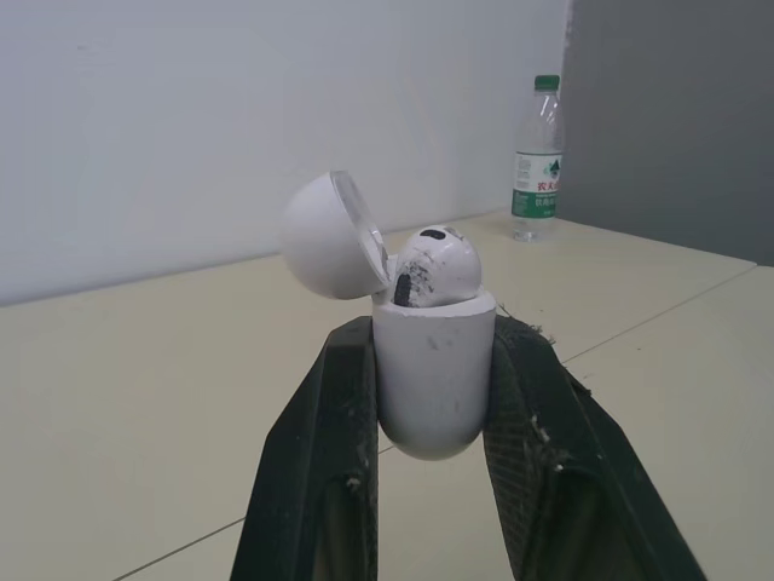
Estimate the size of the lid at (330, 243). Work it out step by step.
True size: about 1.9 cm
Opposite edges: (303, 187), (357, 297)
Size in the image = sqrt((357 - 303)^2 + (297 - 187)^2) = 123 px
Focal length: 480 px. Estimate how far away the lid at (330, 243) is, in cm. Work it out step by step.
Distance from the camera = focal length * true size / size in the image = 480 * 1.9 / 123 = 7.4 cm
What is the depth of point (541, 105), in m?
0.672
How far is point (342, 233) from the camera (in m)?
0.071
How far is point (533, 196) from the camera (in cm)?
70.0
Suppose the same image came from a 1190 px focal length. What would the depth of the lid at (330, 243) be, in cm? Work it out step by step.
Distance from the camera = focal length * true size / size in the image = 1190 * 1.9 / 123 = 18.4 cm
